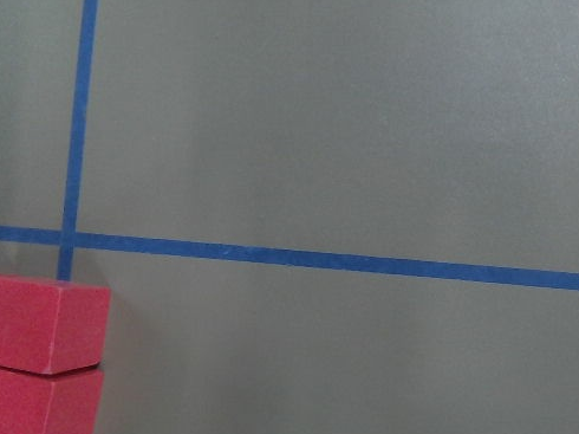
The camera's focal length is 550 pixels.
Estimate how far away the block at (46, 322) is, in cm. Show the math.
Actual size ≈ 5.2 cm
Edge pixels: (42, 372), (51, 280)
Size in the image = √((51 − 42)² + (372 − 280)²) = 92 px
Distance from the camera = focal length × actual size / size in the image = 550 × 5.2 / 92 = 31.1 cm
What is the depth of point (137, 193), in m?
0.356
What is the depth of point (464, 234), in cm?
33.3
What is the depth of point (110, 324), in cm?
35.5
